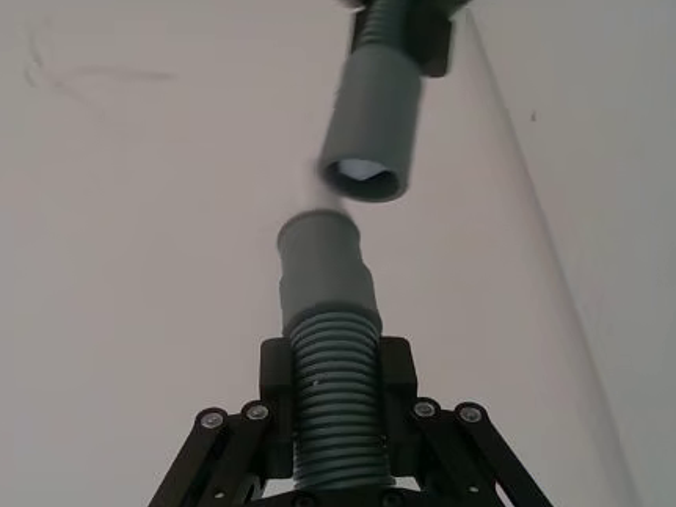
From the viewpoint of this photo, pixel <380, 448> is 0.145 m away.
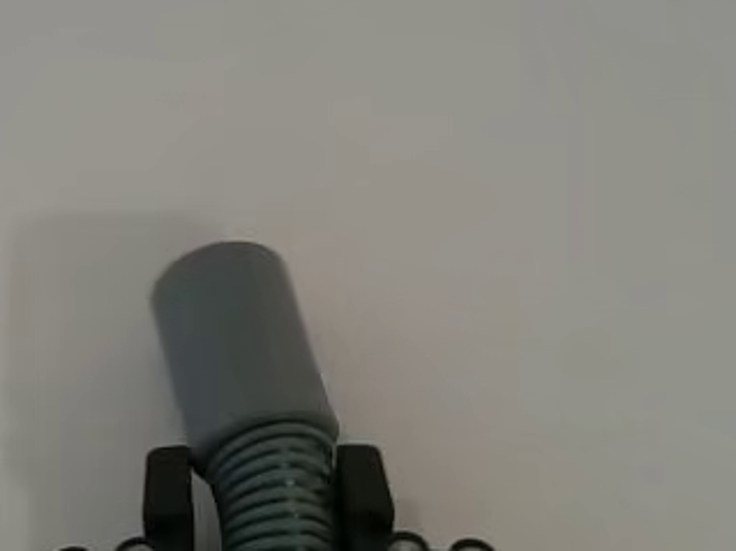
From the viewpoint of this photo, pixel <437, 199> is 0.228 m away.
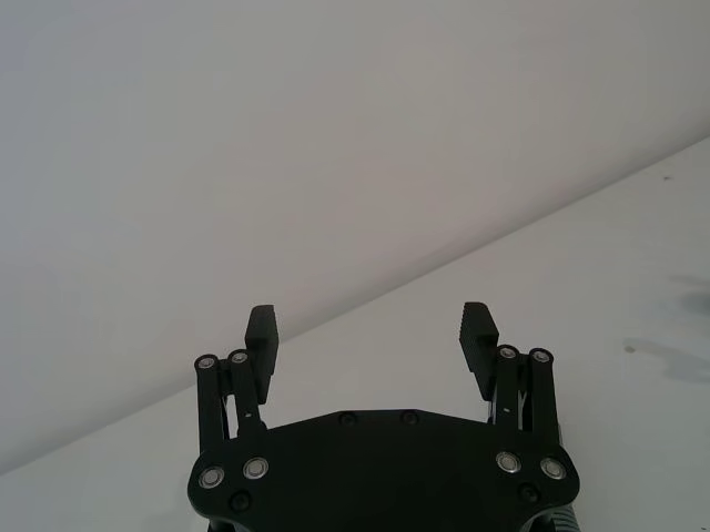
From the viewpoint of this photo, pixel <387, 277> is 0.441 m away.
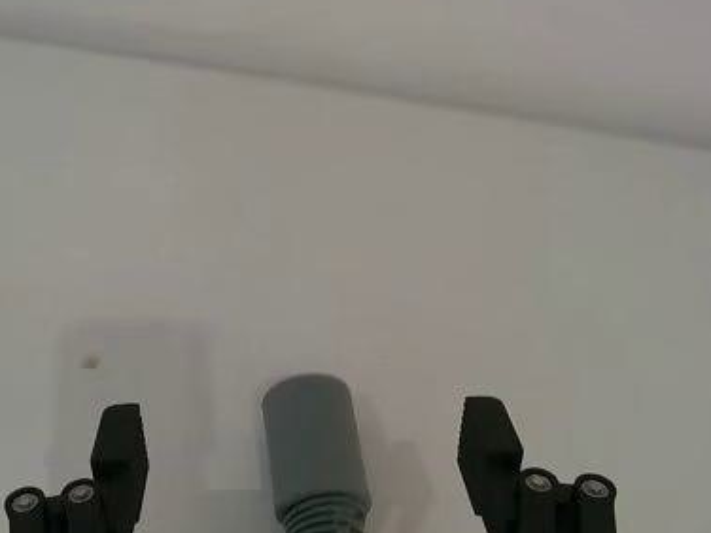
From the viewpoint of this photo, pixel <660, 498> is 0.253 m away.
